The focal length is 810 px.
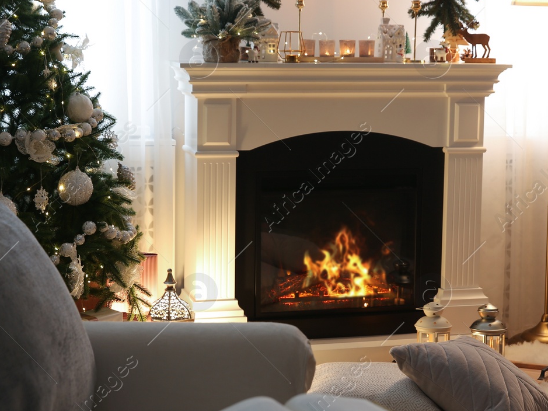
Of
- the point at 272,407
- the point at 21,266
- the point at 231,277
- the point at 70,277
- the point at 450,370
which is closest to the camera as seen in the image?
the point at 272,407

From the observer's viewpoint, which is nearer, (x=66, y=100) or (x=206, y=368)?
(x=206, y=368)

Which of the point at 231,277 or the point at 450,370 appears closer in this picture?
the point at 450,370

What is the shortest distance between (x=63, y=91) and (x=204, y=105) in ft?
1.78

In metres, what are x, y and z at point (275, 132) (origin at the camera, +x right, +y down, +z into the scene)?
(0.01, -0.27, 2.95)

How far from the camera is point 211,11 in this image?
2.78 meters

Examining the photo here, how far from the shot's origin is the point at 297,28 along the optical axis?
3284 millimetres

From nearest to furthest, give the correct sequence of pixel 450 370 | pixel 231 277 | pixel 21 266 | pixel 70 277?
pixel 21 266 < pixel 450 370 < pixel 70 277 < pixel 231 277

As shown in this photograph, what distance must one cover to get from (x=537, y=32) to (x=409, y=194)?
94cm

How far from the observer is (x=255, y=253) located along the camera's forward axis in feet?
9.86

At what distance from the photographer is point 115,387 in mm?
1576

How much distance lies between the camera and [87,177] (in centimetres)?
249

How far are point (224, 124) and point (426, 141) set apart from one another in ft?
2.60

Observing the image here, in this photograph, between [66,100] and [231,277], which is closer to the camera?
[66,100]

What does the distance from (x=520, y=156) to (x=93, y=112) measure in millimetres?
1851

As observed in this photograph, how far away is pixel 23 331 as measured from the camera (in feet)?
4.22

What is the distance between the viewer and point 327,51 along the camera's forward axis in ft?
9.78

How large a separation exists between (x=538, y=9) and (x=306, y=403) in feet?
9.16

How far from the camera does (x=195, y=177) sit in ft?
9.56

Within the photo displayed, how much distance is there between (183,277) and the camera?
3.26 m

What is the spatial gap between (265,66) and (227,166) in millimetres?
381

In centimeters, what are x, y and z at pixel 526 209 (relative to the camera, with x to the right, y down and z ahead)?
(110, 2, 346)

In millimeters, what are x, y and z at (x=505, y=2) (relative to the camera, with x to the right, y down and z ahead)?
(978, -858, 3339)
